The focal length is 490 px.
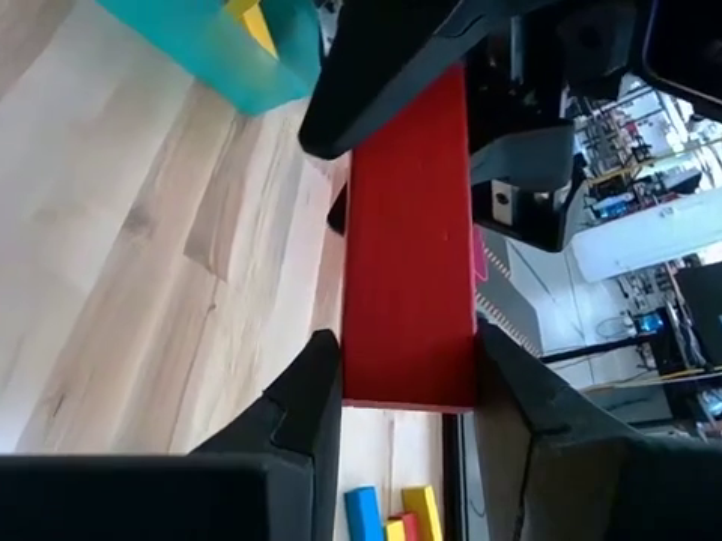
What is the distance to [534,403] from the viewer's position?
0.073 m

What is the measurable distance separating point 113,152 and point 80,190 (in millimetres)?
36

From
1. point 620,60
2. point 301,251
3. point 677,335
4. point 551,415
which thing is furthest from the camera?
point 677,335

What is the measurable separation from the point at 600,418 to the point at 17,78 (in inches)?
12.03

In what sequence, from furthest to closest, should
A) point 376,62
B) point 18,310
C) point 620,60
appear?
point 18,310
point 620,60
point 376,62

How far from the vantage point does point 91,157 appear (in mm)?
272

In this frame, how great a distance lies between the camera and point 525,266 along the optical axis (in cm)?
393.2

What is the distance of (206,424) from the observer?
0.954 ft

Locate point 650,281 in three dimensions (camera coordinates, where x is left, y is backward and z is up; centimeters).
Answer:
(-243.6, -422.5, -9.6)

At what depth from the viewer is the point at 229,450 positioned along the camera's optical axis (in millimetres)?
58

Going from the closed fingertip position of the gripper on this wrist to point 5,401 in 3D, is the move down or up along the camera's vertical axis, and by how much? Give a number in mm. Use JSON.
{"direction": "down", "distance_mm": 39}

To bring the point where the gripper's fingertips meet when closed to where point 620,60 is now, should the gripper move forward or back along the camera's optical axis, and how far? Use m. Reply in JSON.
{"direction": "forward", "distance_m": 0.043}

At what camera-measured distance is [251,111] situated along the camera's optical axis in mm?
403

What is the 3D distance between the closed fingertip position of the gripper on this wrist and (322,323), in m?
0.305

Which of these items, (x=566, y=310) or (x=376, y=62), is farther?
(x=566, y=310)

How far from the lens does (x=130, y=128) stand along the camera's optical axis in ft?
0.981

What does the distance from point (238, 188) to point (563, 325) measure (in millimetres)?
4092

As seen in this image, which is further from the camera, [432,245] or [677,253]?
[677,253]

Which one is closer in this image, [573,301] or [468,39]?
[468,39]

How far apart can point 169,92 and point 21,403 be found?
8.79 inches

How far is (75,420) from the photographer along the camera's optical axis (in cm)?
23.0

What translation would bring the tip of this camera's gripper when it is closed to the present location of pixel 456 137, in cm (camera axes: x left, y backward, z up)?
(-1.8, -0.9, 5.1)

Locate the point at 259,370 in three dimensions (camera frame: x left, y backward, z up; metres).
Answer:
(0.071, -0.338, -0.070)

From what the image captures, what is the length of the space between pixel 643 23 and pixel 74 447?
28.2 centimetres

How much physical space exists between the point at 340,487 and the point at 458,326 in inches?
12.41

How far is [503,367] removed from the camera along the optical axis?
8.4 centimetres

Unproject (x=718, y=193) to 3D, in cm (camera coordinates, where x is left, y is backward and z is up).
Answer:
(-263.3, -371.9, 57.2)
